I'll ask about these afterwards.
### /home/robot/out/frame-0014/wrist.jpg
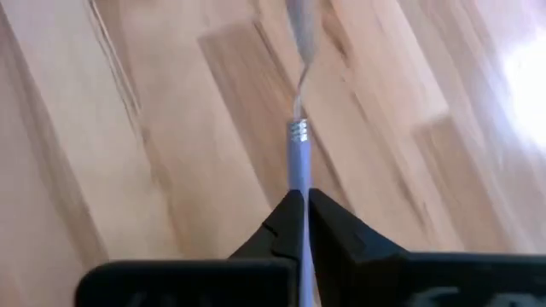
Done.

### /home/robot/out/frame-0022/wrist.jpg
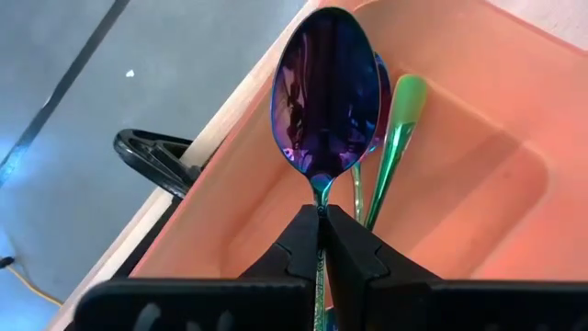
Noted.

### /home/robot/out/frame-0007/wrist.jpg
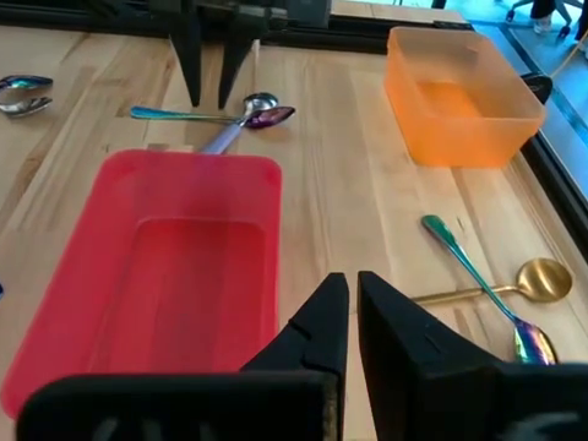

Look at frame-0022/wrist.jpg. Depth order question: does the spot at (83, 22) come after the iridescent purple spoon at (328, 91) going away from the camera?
yes
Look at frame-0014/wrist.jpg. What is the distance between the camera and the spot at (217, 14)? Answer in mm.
Maybe 162 mm.
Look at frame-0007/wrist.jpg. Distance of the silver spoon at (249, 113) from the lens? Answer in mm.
It's 444 mm away.
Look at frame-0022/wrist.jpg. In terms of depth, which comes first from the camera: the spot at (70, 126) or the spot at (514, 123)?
The spot at (514, 123), it seems.
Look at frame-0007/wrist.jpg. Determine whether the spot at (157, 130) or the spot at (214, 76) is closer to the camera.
The spot at (157, 130).
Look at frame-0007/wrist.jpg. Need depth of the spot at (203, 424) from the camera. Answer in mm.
Close to 36 mm.
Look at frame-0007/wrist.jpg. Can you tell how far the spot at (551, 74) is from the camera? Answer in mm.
The camera is 2426 mm from the spot at (551, 74).
